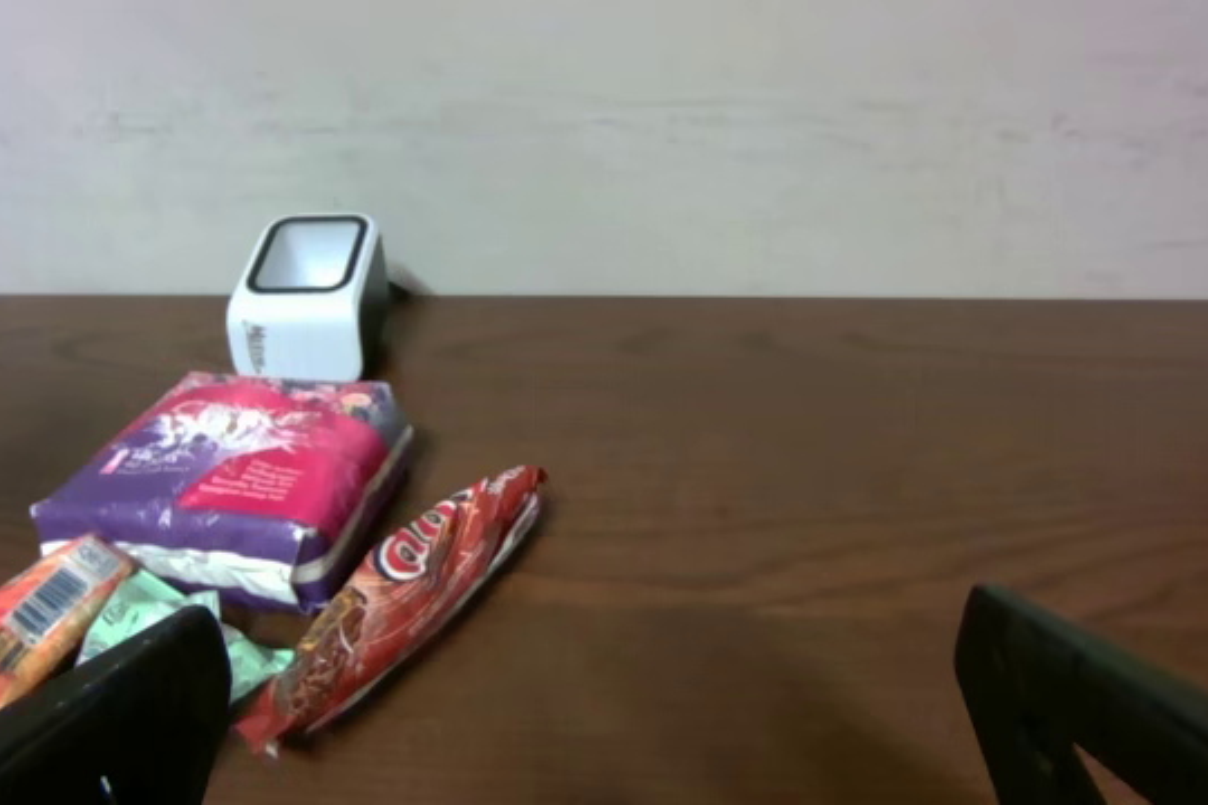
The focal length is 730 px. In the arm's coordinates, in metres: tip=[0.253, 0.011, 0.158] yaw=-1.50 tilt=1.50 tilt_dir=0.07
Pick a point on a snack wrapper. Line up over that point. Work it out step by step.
Snack wrapper: pixel (5, 649)
Spot straight below the gripper: below the picture
Error right in the picture ~ -0.208 m
Error up in the picture ~ 0.114 m
Picture right, in the arm's axes = (cos(yaw), sin(yaw)) = (cos(-1.50), sin(-1.50)) = (0.071, -0.997)
Picture up, in the arm's axes = (-sin(yaw), cos(yaw)) = (0.997, 0.071)
Move = error right * picture right + error up * picture up = -0.208 * (0.071, -0.997) + 0.114 * (0.997, 0.071) = (0.099, 0.215) m
Target = tip + move = (0.253, 0.011) + (0.099, 0.215) = (0.352, 0.226) m
Distance to move = sqrt(0.099**2 + 0.215**2) = 0.237 m
Already lined up (within 0.02 m)? 0.237 >= 0.02, so no
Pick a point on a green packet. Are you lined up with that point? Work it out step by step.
Green packet: pixel (144, 600)
Spot straight below the gripper: below the picture
Error right in the picture ~ -0.175 m
Error up in the picture ~ 0.143 m
Picture right, in the arm's axes = (cos(yaw), sin(yaw)) = (cos(-1.50), sin(-1.50)) = (0.071, -0.997)
Picture up, in the arm's axes = (-sin(yaw), cos(yaw)) = (0.997, 0.071)
Move = error right * picture right + error up * picture up = -0.175 * (0.071, -0.997) + 0.143 * (0.997, 0.071) = (0.130, 0.185) m
Target = tip + move = (0.253, 0.011) + (0.130, 0.185) = (0.383, 0.196) m
Distance to move = sqrt(0.130**2 + 0.185**2) = 0.226 m
Lined up (within 0.02 m)? 0.226 >= 0.02, so no
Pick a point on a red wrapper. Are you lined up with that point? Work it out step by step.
Red wrapper: pixel (421, 571)
Spot straight below the gripper: below the picture
Error right in the picture ~ -0.069 m
Error up in the picture ~ 0.159 m
Picture right, in the arm's axes = (cos(yaw), sin(yaw)) = (cos(-1.50), sin(-1.50)) = (0.071, -0.997)
Picture up, in the arm's axes = (-sin(yaw), cos(yaw)) = (0.997, 0.071)
Move = error right * picture right + error up * picture up = -0.069 * (0.071, -0.997) + 0.159 * (0.997, 0.071) = (0.154, 0.080) m
Target = tip + move = (0.253, 0.011) + (0.154, 0.080) = (0.407, 0.091) m
Distance to move = sqrt(0.154**2 + 0.080**2) = 0.174 m
Lined up (within 0.02 m)? 0.174 >= 0.02, so no
